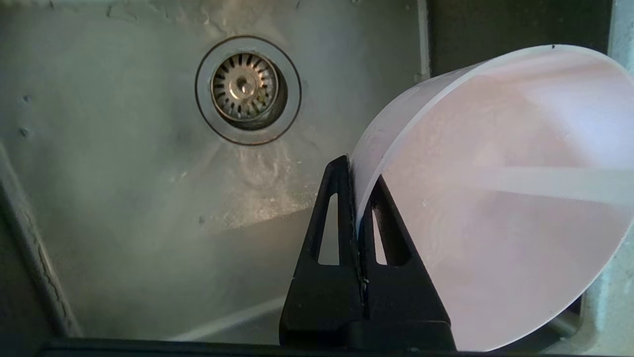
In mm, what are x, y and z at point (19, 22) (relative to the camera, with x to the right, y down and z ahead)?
(-250, -136, 271)

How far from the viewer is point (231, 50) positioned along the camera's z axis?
33.8 centimetres

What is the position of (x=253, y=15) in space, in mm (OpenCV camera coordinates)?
(-67, -177, 340)

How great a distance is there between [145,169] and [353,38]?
10.85 inches

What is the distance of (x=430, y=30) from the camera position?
1.315 feet

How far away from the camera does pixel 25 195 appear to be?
0.294 meters

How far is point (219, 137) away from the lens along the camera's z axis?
0.349 m

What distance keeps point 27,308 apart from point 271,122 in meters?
0.288

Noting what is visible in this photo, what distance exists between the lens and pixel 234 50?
33.9cm

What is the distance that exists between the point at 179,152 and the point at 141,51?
102 millimetres

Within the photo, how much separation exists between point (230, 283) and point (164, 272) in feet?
0.241

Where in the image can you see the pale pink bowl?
[500, 198]

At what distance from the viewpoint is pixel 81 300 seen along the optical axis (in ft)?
1.080

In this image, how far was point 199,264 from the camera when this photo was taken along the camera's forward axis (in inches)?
14.38

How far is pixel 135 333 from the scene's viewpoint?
14.00 inches
